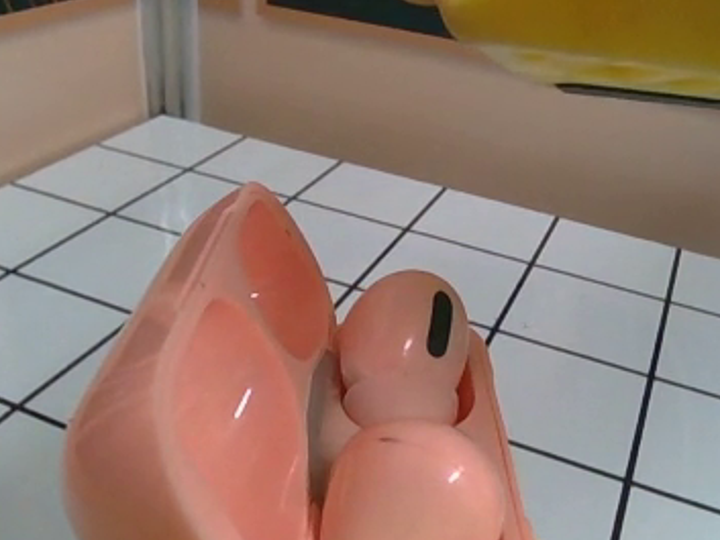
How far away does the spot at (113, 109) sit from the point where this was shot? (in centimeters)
80.0

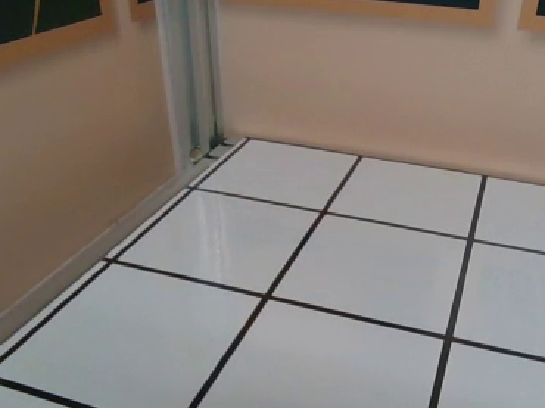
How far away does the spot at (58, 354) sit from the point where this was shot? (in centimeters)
28.6

